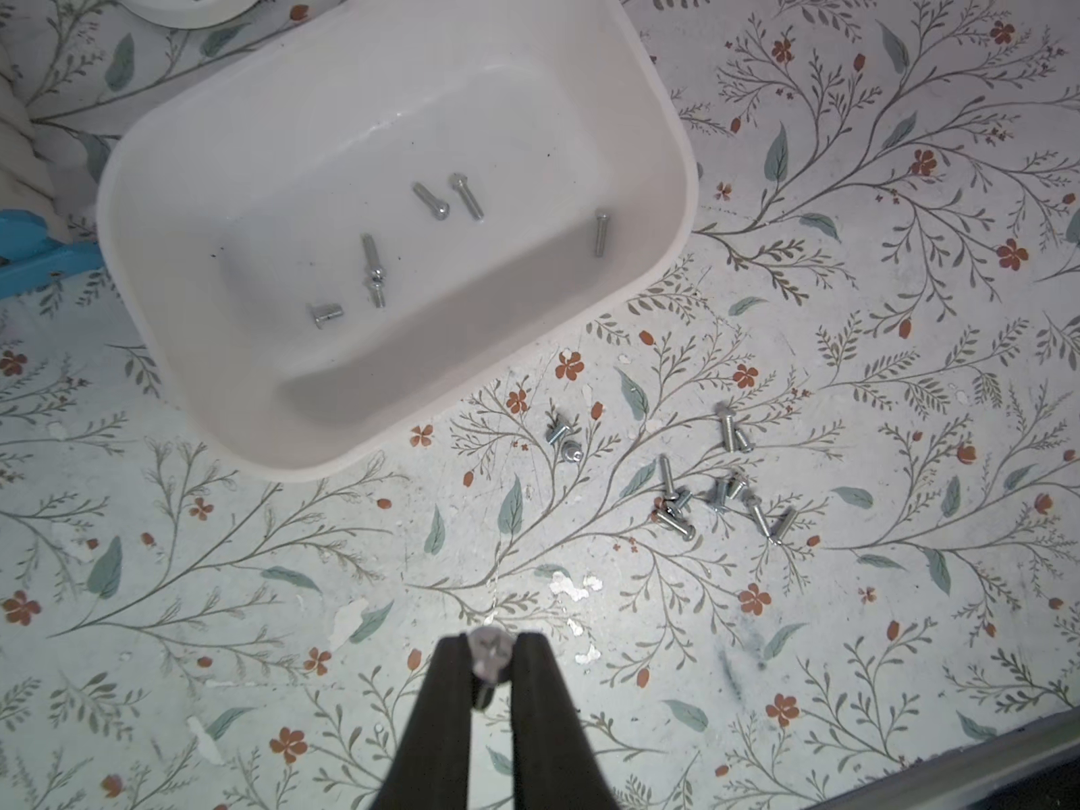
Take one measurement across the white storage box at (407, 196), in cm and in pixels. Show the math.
Actual size: about 24.6 cm
Opposite edges: (147, 347), (648, 58)
Size in pixels = sqrt((648 - 147)^2 + (347 - 58)^2) = 578 px
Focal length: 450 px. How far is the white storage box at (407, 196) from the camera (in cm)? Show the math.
Distance = focal length * actual size / size in pixels = 450 * 24.6 / 578 = 19.2 cm
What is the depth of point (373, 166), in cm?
25.2
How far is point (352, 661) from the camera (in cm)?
25.6
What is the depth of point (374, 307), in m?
0.254
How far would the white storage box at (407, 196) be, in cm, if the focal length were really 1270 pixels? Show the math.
Distance = focal length * actual size / size in pixels = 1270 * 24.6 / 578 = 54.1 cm
